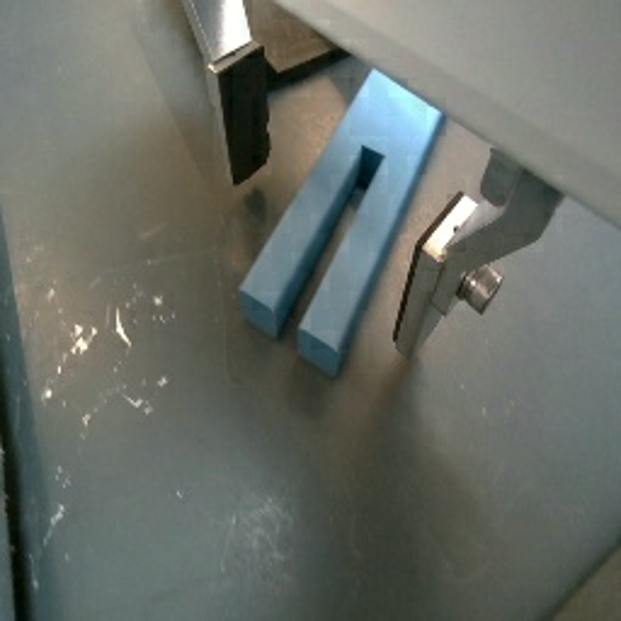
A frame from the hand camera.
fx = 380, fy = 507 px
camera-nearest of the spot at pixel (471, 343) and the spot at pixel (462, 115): spot at pixel (462, 115)
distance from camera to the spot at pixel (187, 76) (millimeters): 214
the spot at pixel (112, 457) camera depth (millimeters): 125
